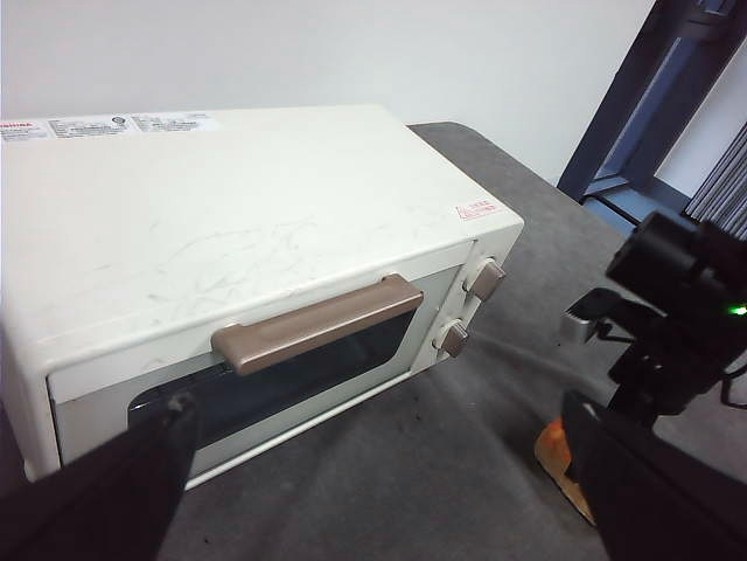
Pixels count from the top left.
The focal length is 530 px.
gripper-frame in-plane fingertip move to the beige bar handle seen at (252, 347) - 0.068 m left, 0.057 m down
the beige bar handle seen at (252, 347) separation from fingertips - 0.165 m
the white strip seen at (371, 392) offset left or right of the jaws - 0.011 m left
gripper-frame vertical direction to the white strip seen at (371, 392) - down
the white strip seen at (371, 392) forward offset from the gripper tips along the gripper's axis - 0.315 m
